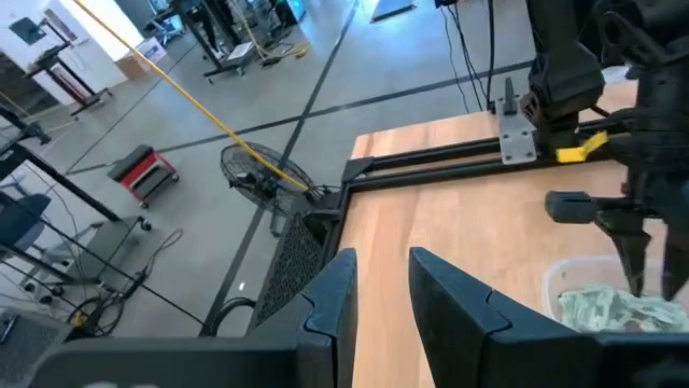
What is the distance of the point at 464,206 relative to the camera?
55.7 cm

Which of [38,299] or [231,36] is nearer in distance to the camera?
[38,299]

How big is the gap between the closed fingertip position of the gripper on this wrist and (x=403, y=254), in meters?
0.446

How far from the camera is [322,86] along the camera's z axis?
2.985m

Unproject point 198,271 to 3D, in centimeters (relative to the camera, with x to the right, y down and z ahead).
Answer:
(-85.8, 42.1, 200.4)

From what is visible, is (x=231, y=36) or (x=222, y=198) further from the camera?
(x=231, y=36)

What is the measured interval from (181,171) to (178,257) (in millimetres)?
1042

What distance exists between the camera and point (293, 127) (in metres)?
2.720

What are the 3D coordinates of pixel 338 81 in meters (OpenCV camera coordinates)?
(-0.074, -0.984, 2.942)

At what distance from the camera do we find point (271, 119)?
9.734 ft

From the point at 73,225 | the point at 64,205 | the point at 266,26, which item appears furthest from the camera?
the point at 266,26

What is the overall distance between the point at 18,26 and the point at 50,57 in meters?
0.407

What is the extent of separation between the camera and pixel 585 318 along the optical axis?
0.385 m

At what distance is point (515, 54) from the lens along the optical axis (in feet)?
7.351

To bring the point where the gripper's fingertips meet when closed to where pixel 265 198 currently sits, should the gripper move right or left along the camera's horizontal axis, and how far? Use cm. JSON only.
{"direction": "left", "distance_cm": 42.6}

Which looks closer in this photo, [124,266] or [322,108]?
[124,266]

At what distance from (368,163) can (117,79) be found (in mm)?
5953

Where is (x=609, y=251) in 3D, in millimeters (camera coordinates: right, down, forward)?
(322, 66, 423)

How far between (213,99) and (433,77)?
2.527 metres

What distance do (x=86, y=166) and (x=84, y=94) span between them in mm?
1648

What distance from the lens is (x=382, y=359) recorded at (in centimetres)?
45.0

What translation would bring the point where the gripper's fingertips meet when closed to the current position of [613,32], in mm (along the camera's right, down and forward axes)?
(214, -158, 181)

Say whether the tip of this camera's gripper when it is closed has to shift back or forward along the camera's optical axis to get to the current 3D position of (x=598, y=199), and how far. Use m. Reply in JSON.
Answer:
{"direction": "forward", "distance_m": 0.196}

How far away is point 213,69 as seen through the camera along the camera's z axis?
4.532 m

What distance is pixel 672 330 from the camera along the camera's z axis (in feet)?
1.105

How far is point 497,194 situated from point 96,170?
4.417 meters

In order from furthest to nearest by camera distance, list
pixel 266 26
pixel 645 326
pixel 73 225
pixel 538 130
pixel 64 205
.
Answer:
pixel 266 26, pixel 64 205, pixel 73 225, pixel 538 130, pixel 645 326
